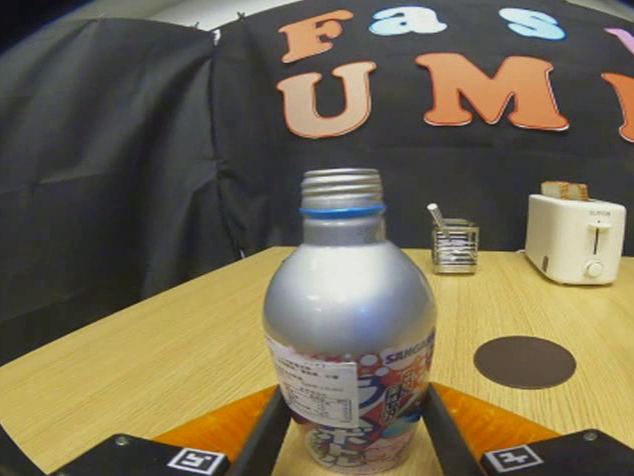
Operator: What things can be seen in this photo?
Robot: There is a silver bottle, a white toaster with bread, a small metal holder and a dark round disc on a wooden table, with large letters on a black curtain behind.
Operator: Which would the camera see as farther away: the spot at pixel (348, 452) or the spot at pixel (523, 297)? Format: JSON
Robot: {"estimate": "spot at pixel (523, 297)"}
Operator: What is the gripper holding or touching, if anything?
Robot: The gripper has a silver metal bottle with a colourful label between its fingers.
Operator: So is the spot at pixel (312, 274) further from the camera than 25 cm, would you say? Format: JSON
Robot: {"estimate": false}
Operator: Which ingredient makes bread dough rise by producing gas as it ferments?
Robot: Yeast
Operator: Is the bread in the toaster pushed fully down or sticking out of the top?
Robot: Sticking out of the top
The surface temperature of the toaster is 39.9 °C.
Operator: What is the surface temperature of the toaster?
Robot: The toaster's surface temperature is 39.9 °C.
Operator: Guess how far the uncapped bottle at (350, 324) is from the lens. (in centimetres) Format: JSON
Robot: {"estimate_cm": 9.9}
